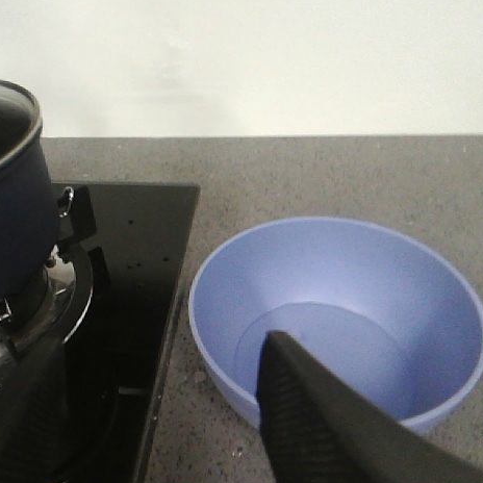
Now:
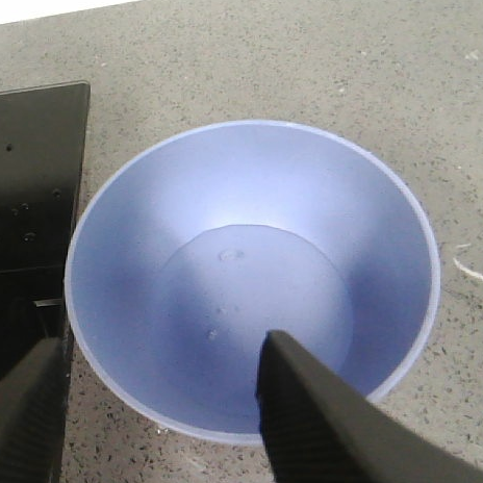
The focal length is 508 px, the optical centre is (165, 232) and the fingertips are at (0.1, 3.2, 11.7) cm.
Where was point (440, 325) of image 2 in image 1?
out of view
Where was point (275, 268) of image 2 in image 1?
[346, 341]
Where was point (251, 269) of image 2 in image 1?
[325, 338]
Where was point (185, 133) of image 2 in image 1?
[281, 221]
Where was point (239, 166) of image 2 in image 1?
[325, 253]
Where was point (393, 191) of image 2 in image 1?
[453, 282]
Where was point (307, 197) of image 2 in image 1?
[379, 287]
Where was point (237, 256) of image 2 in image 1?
[314, 326]
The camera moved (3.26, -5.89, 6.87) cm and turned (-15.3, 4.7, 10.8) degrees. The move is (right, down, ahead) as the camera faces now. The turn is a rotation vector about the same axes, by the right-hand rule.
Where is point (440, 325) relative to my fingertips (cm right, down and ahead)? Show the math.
In image 1: out of view, so can't triangulate
Depth by eye: about 25.2 cm
Right of the camera: about 13.5 cm
Down from the camera: about 4.5 cm
Offset = (right, down, depth) - fingertips = (13.5, 4.5, 25.2) - (0.1, 3.2, 11.7) = (13.4, 1.3, 13.5) cm
Between the fingers? no
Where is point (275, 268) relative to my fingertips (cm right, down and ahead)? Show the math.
In image 1: (346, 341)
Lens distortion: small
Without the rotation = (346, 341) rotated by (15.3, -4.7, -10.8) degrees = (302, 173)
Disparity in y = 173 - 268 = -95 px
Pixels from centre = 173 - 232 = -59 px
Depth = (focal length * move down - pixels from centre * move ahead) / disparity = (508 * (-5.89) - (-59) * 6.87) / (-95) = (-2992.12 - (-405.33)) / (-95) = -2586.79 / (-95) = 27.2 cm
Right of the camera = (x - centre x) * depth / focal length = (275 - 165) * 27.2 / 508 = 5.9 cm
Down from the camera = (y - centre y) * depth / focal length = (268 - 232) * 27.2 / 508 = 1.9 cm
Offset = (right, down, depth) - fingertips = (5.9, 1.9, 27.2) - (0.1, 3.2, 11.7) = (5.8, -1.3, 15.5) cm
Between the fingers? no
